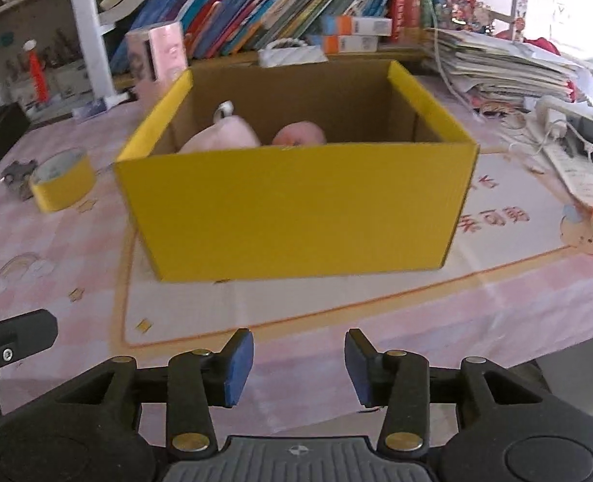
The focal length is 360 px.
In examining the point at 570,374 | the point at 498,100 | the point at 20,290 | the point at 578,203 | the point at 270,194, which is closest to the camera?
the point at 270,194

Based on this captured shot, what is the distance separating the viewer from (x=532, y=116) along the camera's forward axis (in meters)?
0.524

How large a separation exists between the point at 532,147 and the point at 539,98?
133 mm

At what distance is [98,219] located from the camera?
356 millimetres

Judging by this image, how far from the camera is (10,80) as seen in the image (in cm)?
67.2

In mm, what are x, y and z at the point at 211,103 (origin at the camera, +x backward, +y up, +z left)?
(-389, 159, 98)

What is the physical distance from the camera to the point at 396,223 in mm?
251

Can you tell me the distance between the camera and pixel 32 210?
0.381 m

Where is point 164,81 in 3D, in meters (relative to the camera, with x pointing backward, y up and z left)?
(-0.460, 0.229, 0.188)

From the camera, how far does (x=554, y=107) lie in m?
0.469

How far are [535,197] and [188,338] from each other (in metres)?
0.406

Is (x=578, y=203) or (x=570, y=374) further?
(x=570, y=374)

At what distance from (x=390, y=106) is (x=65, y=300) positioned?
0.395 meters

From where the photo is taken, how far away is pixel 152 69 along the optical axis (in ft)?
1.437

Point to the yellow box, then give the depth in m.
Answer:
(295,210), 0.240 m

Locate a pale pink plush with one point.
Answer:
(222,138)

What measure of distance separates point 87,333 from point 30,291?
3.89 inches

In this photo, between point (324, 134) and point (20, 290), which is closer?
point (20, 290)

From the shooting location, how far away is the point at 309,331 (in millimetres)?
253
